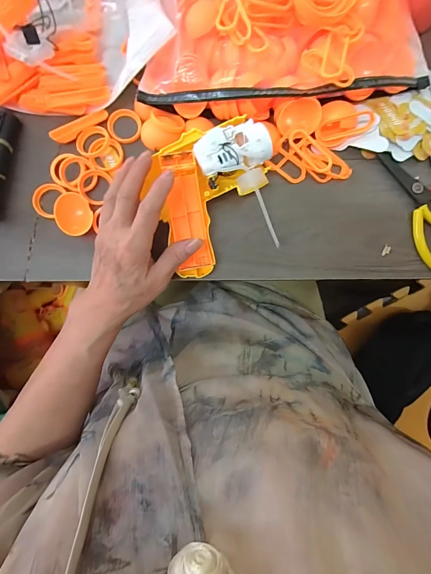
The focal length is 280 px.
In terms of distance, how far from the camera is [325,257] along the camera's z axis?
306 millimetres

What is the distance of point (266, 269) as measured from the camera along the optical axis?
0.996 ft

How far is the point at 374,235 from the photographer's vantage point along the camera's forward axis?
0.309m

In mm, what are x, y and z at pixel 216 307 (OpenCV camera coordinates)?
(2, 27, 374)

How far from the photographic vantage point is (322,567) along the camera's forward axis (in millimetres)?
137

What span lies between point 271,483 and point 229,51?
14.51 inches

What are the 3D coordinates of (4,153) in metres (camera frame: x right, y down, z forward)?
(-0.212, -0.134, 0.285)

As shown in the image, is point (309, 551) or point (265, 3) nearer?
point (309, 551)

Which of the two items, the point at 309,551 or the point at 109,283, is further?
the point at 109,283

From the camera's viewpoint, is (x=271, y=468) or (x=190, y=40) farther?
(x=190, y=40)

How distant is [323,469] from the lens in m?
0.178

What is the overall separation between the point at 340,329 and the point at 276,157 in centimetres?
38.2

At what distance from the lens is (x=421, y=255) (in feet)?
1.002

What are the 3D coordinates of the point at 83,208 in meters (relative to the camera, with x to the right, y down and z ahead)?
(-0.133, -0.079, 0.286)

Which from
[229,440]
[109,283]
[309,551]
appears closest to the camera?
[309,551]

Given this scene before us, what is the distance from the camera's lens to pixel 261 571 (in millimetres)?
139

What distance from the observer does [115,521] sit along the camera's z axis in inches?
6.07

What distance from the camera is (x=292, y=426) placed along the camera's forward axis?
202mm

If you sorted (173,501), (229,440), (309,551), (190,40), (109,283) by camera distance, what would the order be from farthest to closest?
(190,40) > (109,283) > (229,440) > (173,501) > (309,551)

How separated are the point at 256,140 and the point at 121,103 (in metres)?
0.157

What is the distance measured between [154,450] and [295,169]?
0.290 metres

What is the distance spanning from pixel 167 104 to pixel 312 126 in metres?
0.151

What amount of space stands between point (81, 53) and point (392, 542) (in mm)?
472
